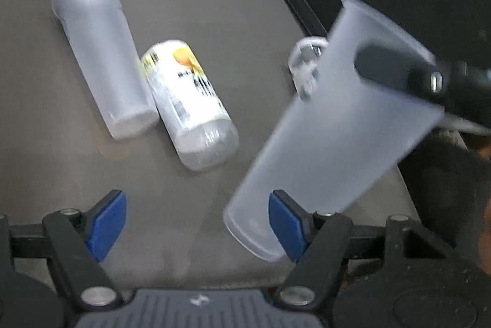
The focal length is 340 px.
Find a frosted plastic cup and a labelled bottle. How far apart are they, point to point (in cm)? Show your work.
Frosted plastic cup: pixel (86, 3), depth ≈ 34.9 cm
Labelled bottle: pixel (203, 133), depth ≈ 30.7 cm
Difference across the image ≈ 18.9 cm
Depth difference = 34.9 - 30.7 = 4.2 cm
Straight-line distance = sqrt(difference across the image^2 + depth difference^2) = sqrt(18.9^2 + 4.2^2) = 19.4 cm
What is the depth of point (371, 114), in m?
0.152
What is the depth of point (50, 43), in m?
0.357
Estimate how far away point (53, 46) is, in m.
0.363
